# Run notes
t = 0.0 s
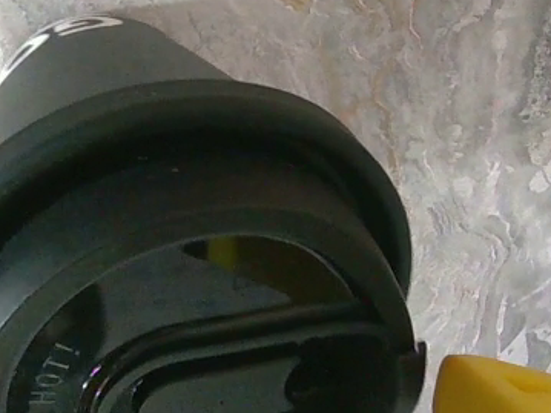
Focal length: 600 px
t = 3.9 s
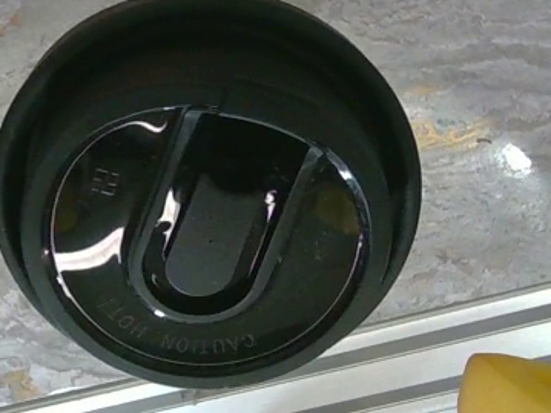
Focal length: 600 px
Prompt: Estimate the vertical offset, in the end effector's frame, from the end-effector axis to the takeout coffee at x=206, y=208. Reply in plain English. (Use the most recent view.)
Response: The up/down move of the end effector in its own frame that lines it up with the takeout coffee at x=206, y=208 is 1.8 cm up.

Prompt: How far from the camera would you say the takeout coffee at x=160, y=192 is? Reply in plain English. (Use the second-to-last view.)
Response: The depth of the takeout coffee at x=160, y=192 is 7.9 cm.

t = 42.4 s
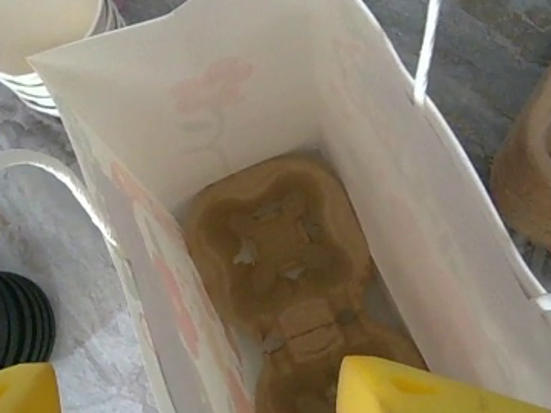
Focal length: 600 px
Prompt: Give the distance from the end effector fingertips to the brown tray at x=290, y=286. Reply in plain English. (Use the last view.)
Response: From the end effector fingertips to the brown tray at x=290, y=286 it is 31.3 cm.

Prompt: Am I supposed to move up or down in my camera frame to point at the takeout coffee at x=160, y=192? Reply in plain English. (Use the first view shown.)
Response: In the camera picture, the vertical way to aim at the takeout coffee at x=160, y=192 is up.

